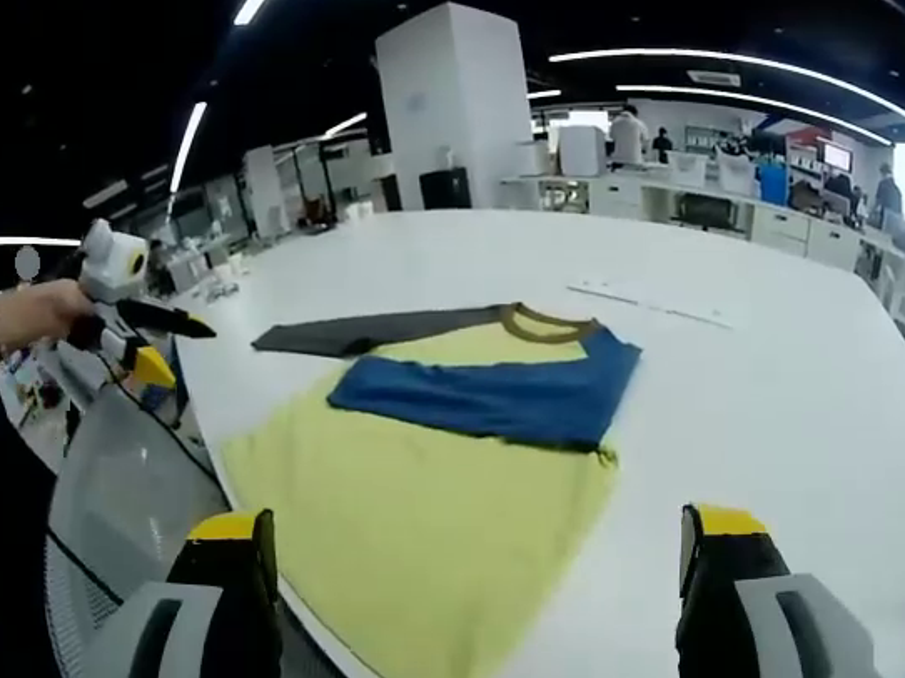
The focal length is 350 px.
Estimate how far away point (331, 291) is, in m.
0.744
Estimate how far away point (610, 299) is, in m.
0.524
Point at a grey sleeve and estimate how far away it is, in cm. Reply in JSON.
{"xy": [341, 336], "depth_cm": 53.6}
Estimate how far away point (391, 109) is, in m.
2.808
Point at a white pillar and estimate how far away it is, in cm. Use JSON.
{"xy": [453, 64], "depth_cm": 220.0}
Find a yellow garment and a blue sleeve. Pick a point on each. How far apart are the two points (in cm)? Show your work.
Yellow garment: at (426, 541), depth: about 23.3 cm
Blue sleeve: at (560, 406), depth: about 33.1 cm
Offset across the image: about 14.6 cm
Depth offset = 33.1 - 23.3 = 9.8 cm
Total distance = sqrt(offset across the image^2 + depth offset^2) = sqrt(14.6^2 + 9.8^2) = 17.6 cm
